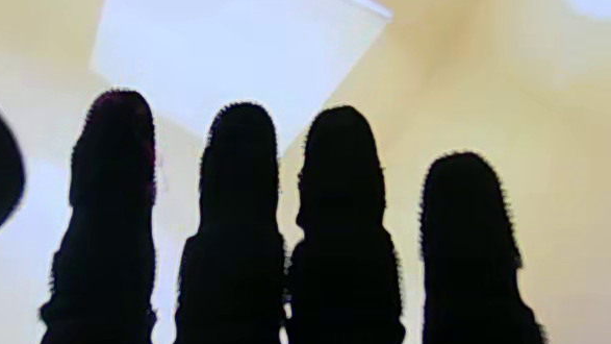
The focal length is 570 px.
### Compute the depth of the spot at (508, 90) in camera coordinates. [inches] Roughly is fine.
19 inches.

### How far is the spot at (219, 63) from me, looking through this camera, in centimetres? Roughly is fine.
49 centimetres.

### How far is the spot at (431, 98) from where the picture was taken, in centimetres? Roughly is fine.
49 centimetres.

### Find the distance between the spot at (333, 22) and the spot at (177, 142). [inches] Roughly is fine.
7 inches.

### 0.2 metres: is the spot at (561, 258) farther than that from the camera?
Yes.

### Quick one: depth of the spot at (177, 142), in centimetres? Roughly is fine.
51 centimetres.

